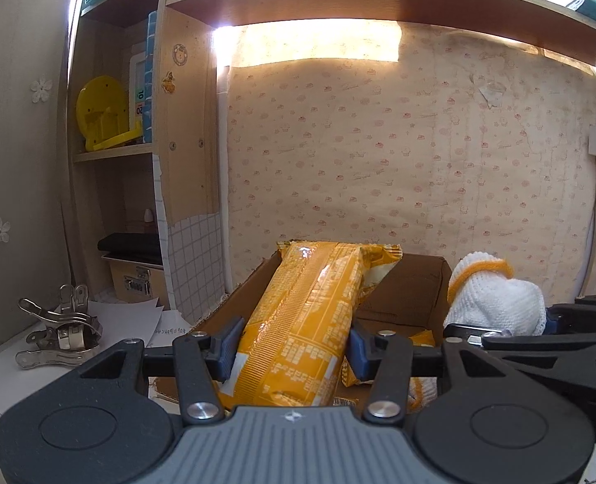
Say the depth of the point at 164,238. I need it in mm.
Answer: That's 356 millimeters.
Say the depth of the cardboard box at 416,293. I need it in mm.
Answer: That's 411 millimeters.
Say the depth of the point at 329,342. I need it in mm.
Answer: That's 117 millimeters.
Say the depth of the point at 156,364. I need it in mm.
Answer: That's 87 millimeters.
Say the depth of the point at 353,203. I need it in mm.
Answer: That's 406 millimeters.
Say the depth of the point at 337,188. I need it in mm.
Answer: That's 406 millimeters.
